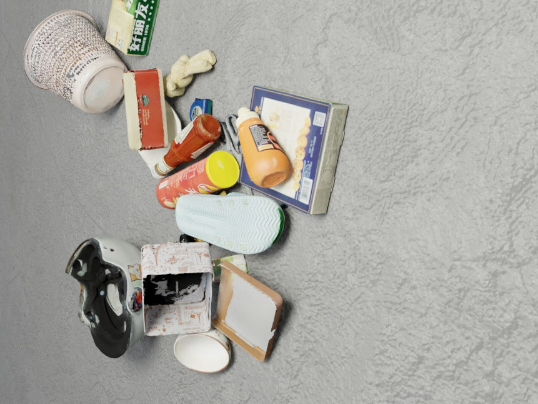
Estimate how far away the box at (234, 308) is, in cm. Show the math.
Edges: (144, 301), (283, 301)
Actual span parallel to the image plane ≈ 25.3 cm
Span in the image = 283 − 144 = 139 px
Focal length ≈ 570 px
Distance = focal length × actual span ÷ span in the image = 570 × 25.3 ÷ 139 = 103.7 cm
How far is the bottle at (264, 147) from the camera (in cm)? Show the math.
Edges: (238, 110), (284, 181)
Actual span parallel to the image plane ≈ 13.9 cm
Span in the image = √((284 − 238)² + (181 − 110)²) = 85 px
Distance = focal length × actual span ÷ span in the image = 570 × 13.9 ÷ 85 = 93.2 cm
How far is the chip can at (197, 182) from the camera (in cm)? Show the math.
Edges: (158, 201), (237, 161)
Actual span parallel to the image plane ≈ 17.7 cm
Span in the image = √((237 − 158)² + (201 − 161)²) = 89 px
Distance = focal length × actual span ÷ span in the image = 570 × 17.7 ÷ 89 = 113.4 cm
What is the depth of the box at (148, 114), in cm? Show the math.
Edges: (143, 70), (150, 149)
Actual span parallel to the image plane ≈ 16.8 cm
Span in the image = √((150 − 143)² + (149 − 70)²) = 79 px
Distance = focal length × actual span ÷ span in the image = 570 × 16.8 ÷ 79 = 121.2 cm
